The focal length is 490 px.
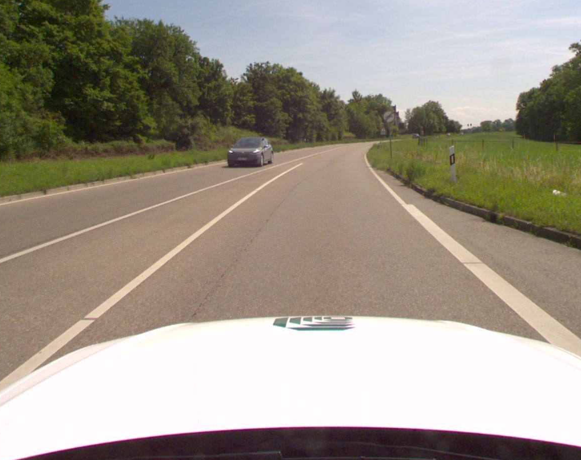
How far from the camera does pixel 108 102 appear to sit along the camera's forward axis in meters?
30.5

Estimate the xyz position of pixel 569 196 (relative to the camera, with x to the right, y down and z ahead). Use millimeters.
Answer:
(5051, -611, 8657)

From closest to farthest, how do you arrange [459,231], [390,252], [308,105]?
[390,252]
[459,231]
[308,105]

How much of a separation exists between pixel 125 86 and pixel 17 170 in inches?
633

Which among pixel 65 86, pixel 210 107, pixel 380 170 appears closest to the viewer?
pixel 380 170

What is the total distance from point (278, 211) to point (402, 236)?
10.5 feet

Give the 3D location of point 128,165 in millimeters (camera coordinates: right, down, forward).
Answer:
(-6790, -2713, 20533)

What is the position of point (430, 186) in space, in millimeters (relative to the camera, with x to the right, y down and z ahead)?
(3482, -1079, 11917)

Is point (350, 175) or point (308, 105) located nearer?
point (350, 175)

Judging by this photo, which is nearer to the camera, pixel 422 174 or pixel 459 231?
pixel 459 231

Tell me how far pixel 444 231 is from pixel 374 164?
17.3 meters

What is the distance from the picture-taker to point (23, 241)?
24.8 ft

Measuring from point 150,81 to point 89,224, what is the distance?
1120 inches

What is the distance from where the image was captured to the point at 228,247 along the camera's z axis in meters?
7.06

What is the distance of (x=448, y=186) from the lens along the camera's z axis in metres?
11.4

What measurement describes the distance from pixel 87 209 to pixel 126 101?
78.7ft

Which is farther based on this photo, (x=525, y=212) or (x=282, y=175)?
(x=282, y=175)

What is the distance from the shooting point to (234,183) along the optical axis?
1644 centimetres

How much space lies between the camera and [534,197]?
9.07 m

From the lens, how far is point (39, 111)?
25.7 metres

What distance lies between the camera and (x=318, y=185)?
1521cm

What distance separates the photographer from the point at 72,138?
2868cm

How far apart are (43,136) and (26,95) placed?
4.17 metres
